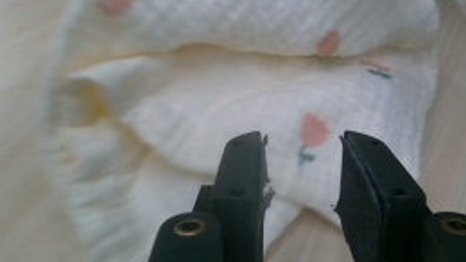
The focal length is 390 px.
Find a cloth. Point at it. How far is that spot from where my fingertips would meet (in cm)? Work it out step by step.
Where the fingertips would meet: at (298, 166), depth: about 11.4 cm
Cloth: at (244, 27), depth: about 18.0 cm
Ahead = object depth - fingertip depth = 18.0 - 11.4 = 6.6 cm
Right of the fingertips: about -1.9 cm
Down from the fingertips: about -5.9 cm
Distance = sqrt(ahead^2 + right^2 + down^2) = sqrt(6.6^2 + (-1.9)^2 + (-5.9)^2) = 9.1 cm
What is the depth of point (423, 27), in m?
0.232
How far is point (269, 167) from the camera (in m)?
0.175
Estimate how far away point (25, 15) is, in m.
0.215
